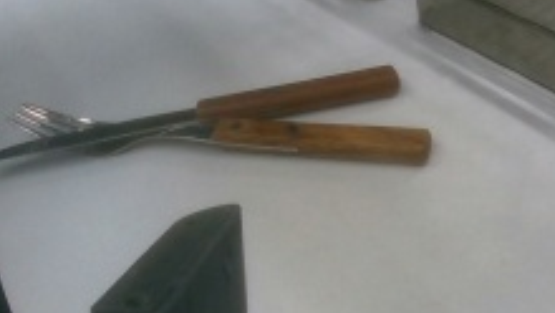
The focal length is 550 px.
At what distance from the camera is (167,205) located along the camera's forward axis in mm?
249

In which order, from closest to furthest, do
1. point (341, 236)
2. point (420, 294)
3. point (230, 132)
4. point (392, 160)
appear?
point (420, 294), point (341, 236), point (392, 160), point (230, 132)

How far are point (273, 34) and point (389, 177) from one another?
13.9 centimetres

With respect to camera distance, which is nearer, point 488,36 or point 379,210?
point 379,210

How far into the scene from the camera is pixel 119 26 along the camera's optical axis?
1.226 ft

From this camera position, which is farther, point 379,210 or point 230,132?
point 230,132

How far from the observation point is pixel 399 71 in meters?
0.281

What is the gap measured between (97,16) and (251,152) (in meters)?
0.188

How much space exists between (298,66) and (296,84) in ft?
0.110

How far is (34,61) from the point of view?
363 millimetres

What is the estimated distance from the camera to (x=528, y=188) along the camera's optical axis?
0.686ft

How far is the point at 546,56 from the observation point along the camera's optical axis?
235mm

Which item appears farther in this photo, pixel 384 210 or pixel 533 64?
pixel 533 64

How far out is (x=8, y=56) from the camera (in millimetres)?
374

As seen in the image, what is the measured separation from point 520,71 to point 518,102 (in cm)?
1.8

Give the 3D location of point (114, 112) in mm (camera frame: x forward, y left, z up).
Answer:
(308, 83, 22)

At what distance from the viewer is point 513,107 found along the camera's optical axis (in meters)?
0.244

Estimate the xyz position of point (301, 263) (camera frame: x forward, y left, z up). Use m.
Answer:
(0.209, -0.010, -0.041)

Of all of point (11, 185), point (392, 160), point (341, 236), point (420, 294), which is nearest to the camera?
point (420, 294)

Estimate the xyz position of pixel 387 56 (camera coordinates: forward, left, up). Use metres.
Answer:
(0.293, -0.059, 0.053)

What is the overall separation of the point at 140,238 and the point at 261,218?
51 mm

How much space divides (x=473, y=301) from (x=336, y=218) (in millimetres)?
65

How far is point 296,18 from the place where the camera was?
339 millimetres
